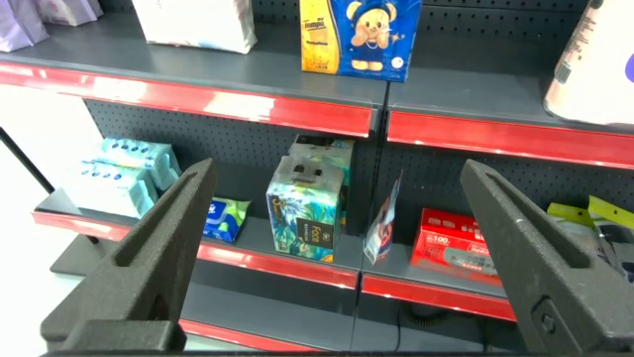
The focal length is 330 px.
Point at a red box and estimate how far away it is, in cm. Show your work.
Location: (450, 244)
Edge pixels: (454, 270), (466, 216)
Size in the image = √((466 − 454)² + (270 − 216)²) = 55 px
Physical size ≈ 11.5 cm
Distance = focal length × physical size ÷ size in the image = 330 × 11.5 ÷ 55 = 69.0 cm
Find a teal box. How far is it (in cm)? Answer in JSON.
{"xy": [304, 186], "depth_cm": 61.5}
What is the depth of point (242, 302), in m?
1.01
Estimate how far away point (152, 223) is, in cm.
9.1
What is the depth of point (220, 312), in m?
0.99
